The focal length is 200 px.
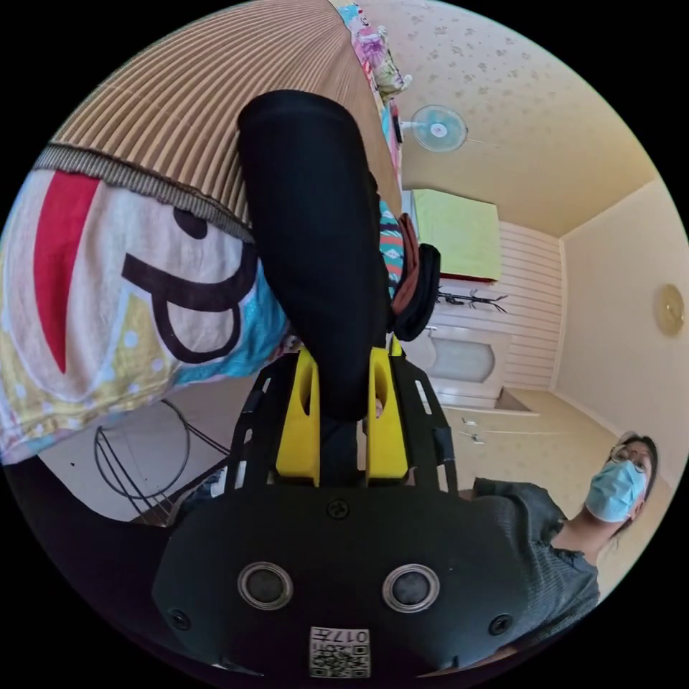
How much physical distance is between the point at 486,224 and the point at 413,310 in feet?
7.866

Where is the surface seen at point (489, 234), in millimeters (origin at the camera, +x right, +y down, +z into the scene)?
(1763, -1476, 1907)

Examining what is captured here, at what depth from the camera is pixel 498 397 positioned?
276.8cm

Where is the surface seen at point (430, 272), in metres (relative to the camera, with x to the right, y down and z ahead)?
(0.285, -0.280, 0.642)

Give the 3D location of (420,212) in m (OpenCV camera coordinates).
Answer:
(0.837, -1.637, 1.947)

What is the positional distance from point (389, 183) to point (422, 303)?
0.671m

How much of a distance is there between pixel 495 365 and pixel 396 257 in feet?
9.782

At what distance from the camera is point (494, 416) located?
5.738 ft

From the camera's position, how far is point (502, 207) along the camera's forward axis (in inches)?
68.68

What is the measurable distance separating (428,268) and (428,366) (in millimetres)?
2340

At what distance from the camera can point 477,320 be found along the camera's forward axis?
8.251 feet

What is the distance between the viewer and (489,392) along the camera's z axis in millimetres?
2785

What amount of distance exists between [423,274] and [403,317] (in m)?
0.167

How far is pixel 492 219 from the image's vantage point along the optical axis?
184.0 centimetres

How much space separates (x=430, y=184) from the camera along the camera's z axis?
175.2 cm

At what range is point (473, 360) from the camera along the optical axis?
269.0cm

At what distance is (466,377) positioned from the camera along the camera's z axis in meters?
2.776
